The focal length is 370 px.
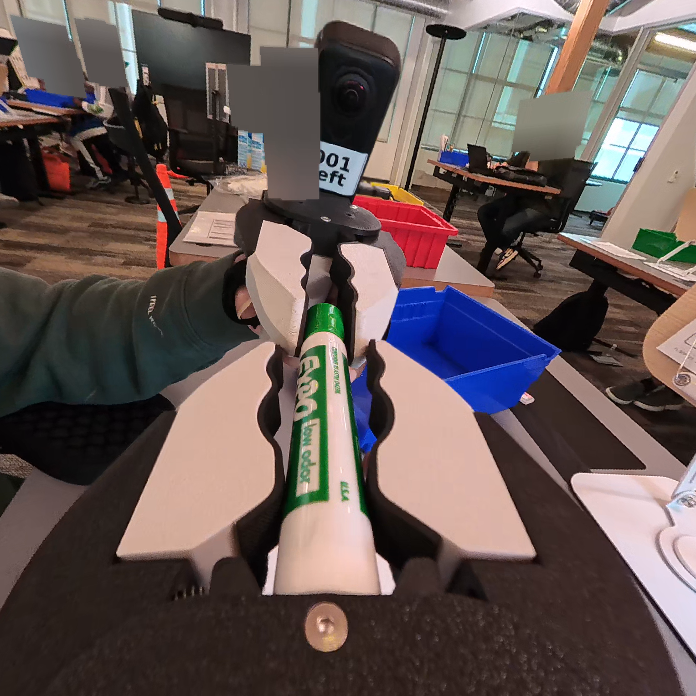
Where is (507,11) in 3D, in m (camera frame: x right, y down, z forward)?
(1.887, -4.027, 4.841)

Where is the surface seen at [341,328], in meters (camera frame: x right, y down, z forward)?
(-0.003, -0.007, 0.145)

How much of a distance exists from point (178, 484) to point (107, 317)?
0.330 metres

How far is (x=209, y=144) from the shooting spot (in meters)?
3.217

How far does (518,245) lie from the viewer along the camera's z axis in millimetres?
3978

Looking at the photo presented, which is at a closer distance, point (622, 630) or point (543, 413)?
point (622, 630)

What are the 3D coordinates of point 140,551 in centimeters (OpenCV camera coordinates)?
(-3.6, 3.5, 5.8)

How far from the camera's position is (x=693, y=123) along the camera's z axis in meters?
4.114

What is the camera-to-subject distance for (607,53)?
5.242 metres

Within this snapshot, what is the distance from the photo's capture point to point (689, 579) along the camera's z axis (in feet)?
1.126

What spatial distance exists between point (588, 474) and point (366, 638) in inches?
19.78

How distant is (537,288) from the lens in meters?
3.630

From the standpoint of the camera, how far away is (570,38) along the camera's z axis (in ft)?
12.427

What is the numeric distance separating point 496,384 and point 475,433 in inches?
15.58

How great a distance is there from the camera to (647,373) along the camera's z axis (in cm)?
248.9

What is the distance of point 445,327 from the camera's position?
25.28 inches

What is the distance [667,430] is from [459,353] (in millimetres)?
2016

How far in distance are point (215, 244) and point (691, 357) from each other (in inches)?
31.73

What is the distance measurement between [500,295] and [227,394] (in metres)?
3.453
